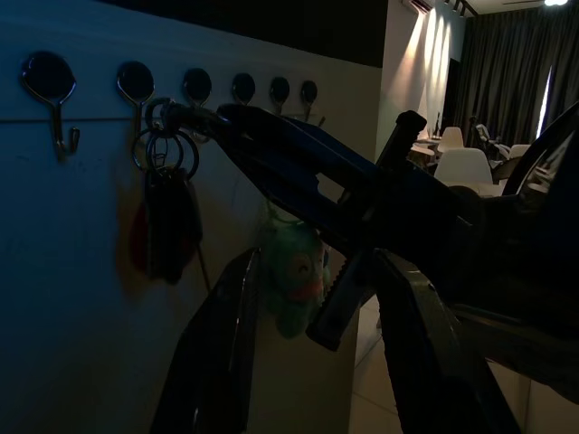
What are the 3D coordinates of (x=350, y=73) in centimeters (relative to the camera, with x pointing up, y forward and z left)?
(16.0, 39.5, -6.9)

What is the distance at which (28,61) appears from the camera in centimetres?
15.4

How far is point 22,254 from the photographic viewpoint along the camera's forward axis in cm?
16.6

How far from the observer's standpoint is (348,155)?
0.480ft

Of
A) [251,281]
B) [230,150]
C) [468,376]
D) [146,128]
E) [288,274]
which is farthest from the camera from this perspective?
[288,274]

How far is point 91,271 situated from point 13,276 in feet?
0.118

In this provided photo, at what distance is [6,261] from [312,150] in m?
0.147

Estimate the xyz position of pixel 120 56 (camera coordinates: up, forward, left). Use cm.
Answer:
(8.6, 18.9, 8.9)

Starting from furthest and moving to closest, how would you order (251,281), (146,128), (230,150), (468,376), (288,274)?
(288,274)
(146,128)
(230,150)
(251,281)
(468,376)

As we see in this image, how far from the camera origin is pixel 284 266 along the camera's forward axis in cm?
29.9

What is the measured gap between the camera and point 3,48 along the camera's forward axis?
14.9 centimetres

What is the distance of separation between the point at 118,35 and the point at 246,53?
100mm

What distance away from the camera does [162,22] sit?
8.12 inches

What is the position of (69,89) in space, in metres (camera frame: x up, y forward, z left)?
(0.061, 0.167, 0.104)

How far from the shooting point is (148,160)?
0.196 metres

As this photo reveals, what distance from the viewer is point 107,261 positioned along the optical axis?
199 millimetres

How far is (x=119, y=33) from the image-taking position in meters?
0.187

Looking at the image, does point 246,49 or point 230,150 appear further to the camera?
point 246,49

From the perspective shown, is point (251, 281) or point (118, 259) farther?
point (118, 259)

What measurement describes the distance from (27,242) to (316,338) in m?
0.141

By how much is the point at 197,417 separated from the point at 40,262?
15.5 centimetres

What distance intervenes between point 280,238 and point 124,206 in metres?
0.136

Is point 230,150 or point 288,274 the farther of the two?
point 288,274
